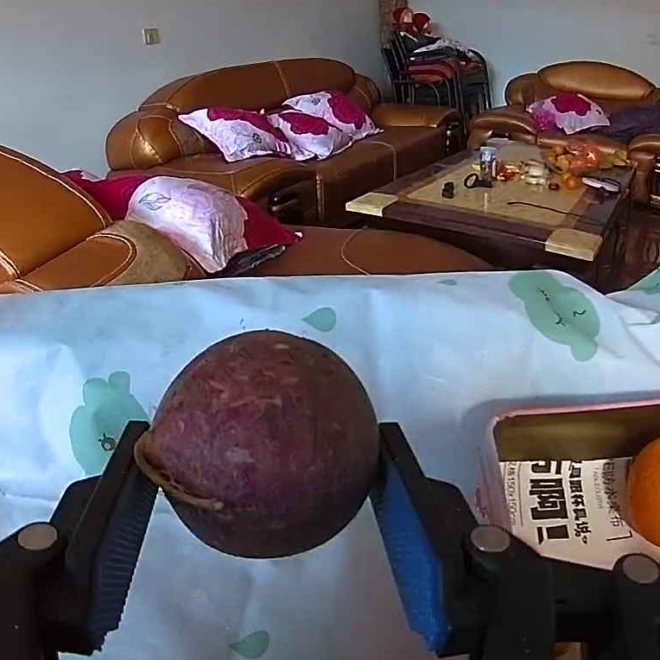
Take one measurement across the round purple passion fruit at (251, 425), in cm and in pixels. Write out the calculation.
Real size ≈ 4.6 cm
Endpoints: (198, 355), (334, 535)
Size in the image = √((334 - 198)² + (535 - 355)²) = 226 px
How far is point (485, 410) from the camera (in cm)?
19.7
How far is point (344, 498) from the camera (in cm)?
9.6
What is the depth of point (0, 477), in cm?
23.2
